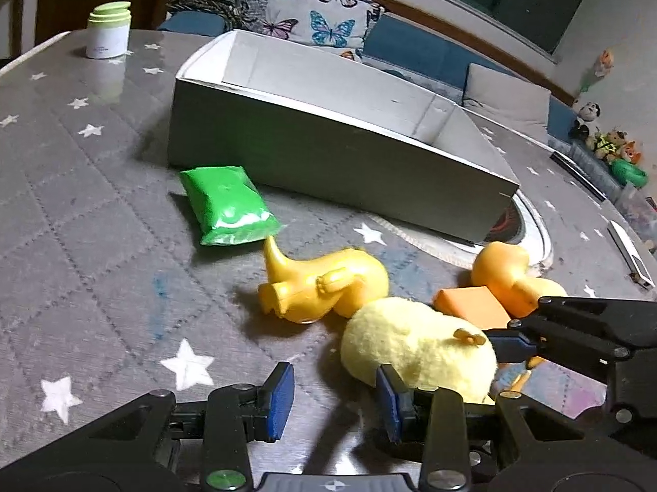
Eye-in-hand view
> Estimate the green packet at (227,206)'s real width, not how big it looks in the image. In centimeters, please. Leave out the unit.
4.3
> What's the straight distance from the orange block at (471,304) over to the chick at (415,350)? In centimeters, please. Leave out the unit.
9.3
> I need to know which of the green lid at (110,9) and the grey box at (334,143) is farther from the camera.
green lid
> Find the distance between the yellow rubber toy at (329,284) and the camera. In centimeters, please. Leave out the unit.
18.0
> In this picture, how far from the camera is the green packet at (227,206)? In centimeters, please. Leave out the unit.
21.3
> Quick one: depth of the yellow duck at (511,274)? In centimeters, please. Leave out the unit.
24.9
